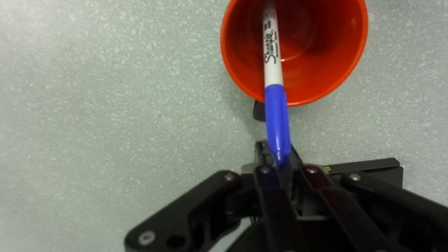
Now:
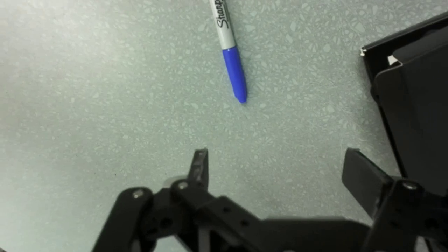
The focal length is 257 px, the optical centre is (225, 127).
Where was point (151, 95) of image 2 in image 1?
[104, 168]
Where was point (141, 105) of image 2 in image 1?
[94, 173]
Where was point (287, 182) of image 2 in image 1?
hidden
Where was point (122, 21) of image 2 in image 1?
[91, 120]
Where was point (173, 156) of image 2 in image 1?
[113, 210]
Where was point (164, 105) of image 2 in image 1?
[113, 177]
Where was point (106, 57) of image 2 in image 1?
[70, 137]
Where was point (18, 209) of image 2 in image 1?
out of view
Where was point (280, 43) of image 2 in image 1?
[204, 160]
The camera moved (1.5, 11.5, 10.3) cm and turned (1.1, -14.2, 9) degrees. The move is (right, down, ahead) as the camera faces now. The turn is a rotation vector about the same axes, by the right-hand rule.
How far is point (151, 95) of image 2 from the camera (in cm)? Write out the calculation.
Same point in image 1: (104, 168)
Lens distortion: small
Corrected for the turn = (104, 168) rotated by (-1.1, 14.2, -9) degrees = (182, 182)
Shift in y = 182 - 95 = 87 px
Pixels from centre = 182 - 127 = 55 px
Depth = (focal length × move down - pixels from centre × move ahead) / shift = (257 × 11.5 - 55 × 10.3) / 87 = (2955.5 - 566.5) / 87 = 2389 / 87 = 27.5 cm
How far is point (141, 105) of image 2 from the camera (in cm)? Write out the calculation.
Same point in image 1: (94, 173)
Lens distortion: small
Corrected for the turn = (94, 173) rotated by (-1.1, 14.2, -9) degrees = (174, 188)
Shift in y = 188 - 105 = 83 px
Pixels from centre = 188 - 127 = 61 px
Depth = (focal length × move down - pixels from centre × move ahead) / shift = (257 × 11.5 - 61 × 10.3) / 83 = (2955.5 - 628.3) / 83 = 2327.2 / 83 = 28.0 cm
